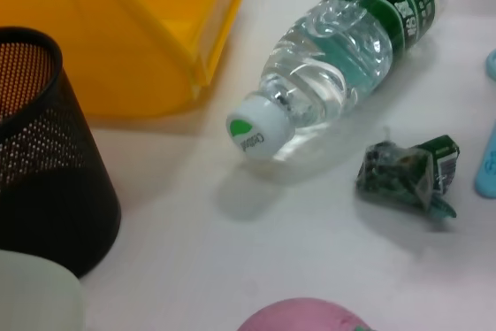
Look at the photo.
Sweeping a sheet leftward across the whole view, which ends up covered first: the cap near (259,127) or the bottle near (338,52)?
the bottle
Would a photo of the cap near (259,127) taken from the same distance as one of the bottle near (338,52) show it larger?
no
Which would leave less of the scene visible when the robot holds it up to its camera, the cap near (259,127) or the bottle near (338,52)?
the bottle
To tow the cap near (259,127) farther from the bottle near (338,52), which way should the robot drag it, left or right?
left
